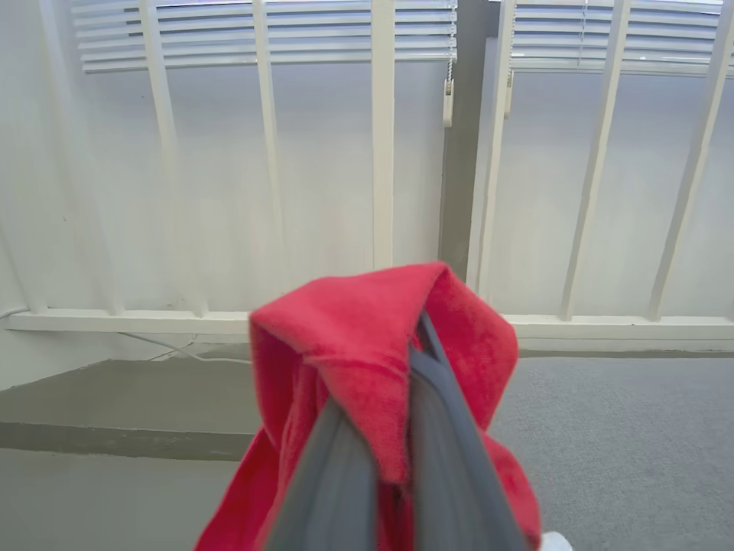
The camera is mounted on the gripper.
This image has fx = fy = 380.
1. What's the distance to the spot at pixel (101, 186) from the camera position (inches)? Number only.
36.3
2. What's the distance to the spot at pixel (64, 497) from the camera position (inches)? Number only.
27.6
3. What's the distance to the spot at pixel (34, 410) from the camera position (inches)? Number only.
32.2
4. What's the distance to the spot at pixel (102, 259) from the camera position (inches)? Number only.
30.9
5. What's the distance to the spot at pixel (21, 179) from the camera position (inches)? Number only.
31.4
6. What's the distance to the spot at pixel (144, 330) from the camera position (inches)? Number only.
32.9
